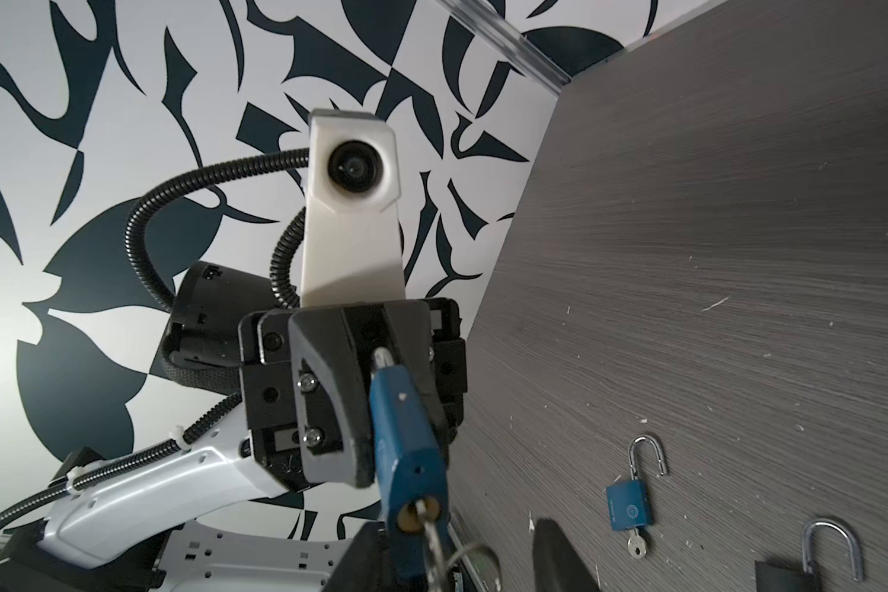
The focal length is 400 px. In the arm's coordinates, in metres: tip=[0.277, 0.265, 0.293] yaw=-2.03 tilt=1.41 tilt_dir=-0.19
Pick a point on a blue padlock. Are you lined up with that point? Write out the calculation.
Blue padlock: at (409, 446)
Going straight down, the gripper lands at: (454, 541)
Gap right in the picture ~ 0.009 m (measured in the arm's xy plane; from this camera angle, the point appears left of the landing spot)
Gap up in the picture ~ 0.014 m
Picture right, in the arm's axes = (cos(yaw), sin(yaw)) = (cos(-2.03), sin(-2.03)) = (-0.443, -0.896)
Picture up, in the arm's axes = (-sin(yaw), cos(yaw)) = (0.896, -0.443)
Move = gap right * picture right + gap up * picture up = 0.009 * (-0.443, -0.896) + 0.014 * (0.896, -0.443) = (0.009, -0.014) m
Target = tip + move = (0.277, 0.265) + (0.009, -0.014) = (0.286, 0.251) m
Distance to move = sqrt(0.009**2 + (-0.014)**2) = 0.017 m
Lined up (within 0.02 m)? 0.017 < 0.02, so yes
